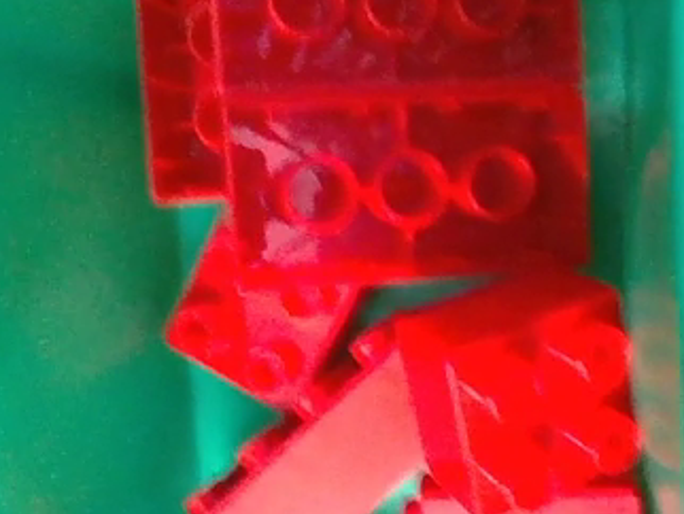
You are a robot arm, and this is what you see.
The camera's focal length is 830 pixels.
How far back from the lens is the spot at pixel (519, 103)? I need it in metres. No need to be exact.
0.14 metres
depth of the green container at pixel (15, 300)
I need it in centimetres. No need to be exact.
13 centimetres
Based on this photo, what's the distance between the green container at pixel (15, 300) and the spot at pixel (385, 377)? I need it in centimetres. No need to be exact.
6 centimetres
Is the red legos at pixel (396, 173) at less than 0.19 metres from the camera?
yes
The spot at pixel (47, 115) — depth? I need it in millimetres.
144 millimetres
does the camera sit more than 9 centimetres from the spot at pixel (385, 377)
yes
